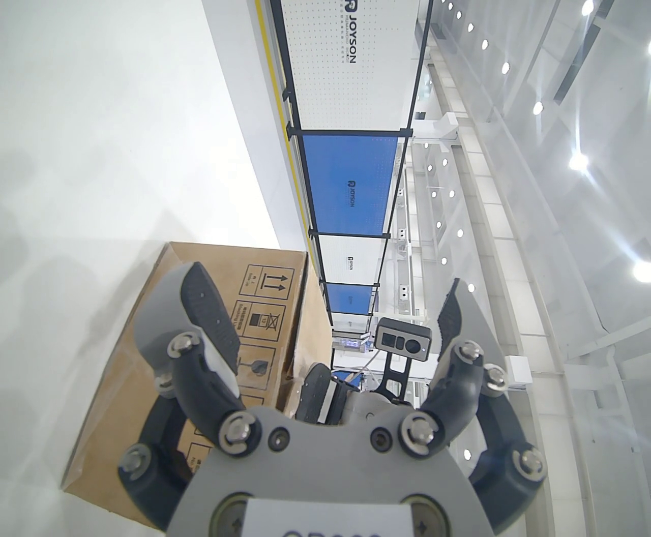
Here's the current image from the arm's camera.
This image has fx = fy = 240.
Which one is closer to the lens, point (549, 176) or point (411, 180), in this image?
point (549, 176)

quick q: point (351, 329) under 3 m from the cam? Yes or no?
no

What distance separates point (411, 180) from point (591, 214) (m)? Digits only.
5.1

Checking: how far is point (348, 130) from my camera right now (m)? Digits only.
2.3

Need to know the nearer one: point (591, 214) or point (224, 146).
point (224, 146)

Could you work out the distance between point (351, 329) and point (92, 447) (m)? Digits only.
6.1

